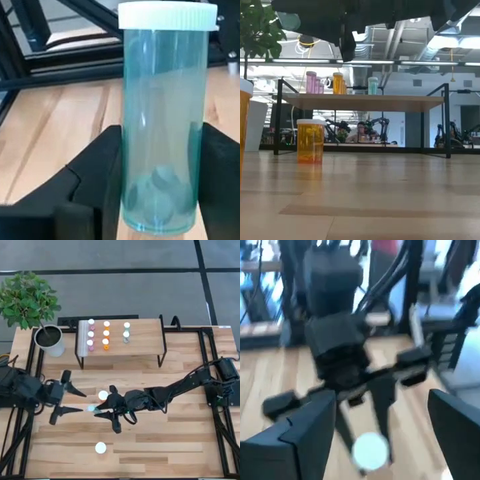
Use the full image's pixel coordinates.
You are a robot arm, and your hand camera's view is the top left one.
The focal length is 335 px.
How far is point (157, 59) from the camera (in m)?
0.081
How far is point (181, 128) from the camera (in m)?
0.086
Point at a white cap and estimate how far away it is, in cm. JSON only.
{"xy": [168, 16], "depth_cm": 7.9}
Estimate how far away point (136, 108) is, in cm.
8.6
